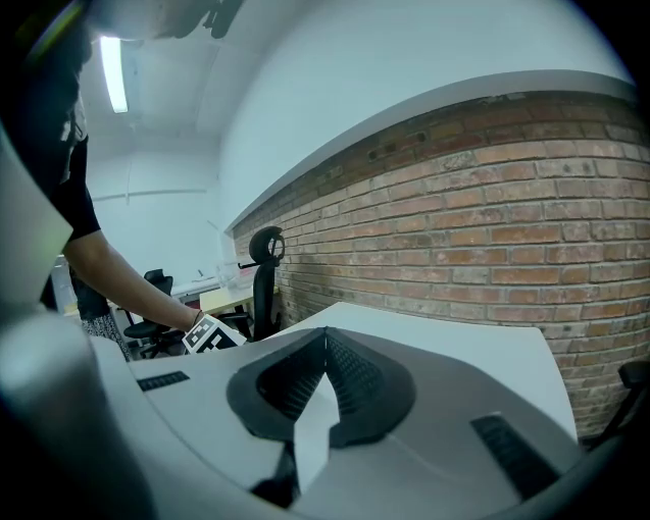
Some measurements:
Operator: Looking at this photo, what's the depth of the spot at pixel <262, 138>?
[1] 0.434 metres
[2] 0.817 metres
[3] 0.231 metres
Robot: 2
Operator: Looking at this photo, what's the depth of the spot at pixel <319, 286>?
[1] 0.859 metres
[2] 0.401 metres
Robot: 1
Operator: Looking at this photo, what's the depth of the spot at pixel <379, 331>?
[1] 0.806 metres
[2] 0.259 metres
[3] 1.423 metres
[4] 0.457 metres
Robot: 4
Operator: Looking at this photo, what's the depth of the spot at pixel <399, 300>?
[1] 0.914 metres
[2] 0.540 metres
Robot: 2
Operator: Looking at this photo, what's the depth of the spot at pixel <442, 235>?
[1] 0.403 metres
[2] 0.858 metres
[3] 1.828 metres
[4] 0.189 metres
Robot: 1
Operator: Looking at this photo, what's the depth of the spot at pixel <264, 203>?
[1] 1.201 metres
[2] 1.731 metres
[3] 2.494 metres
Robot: 1
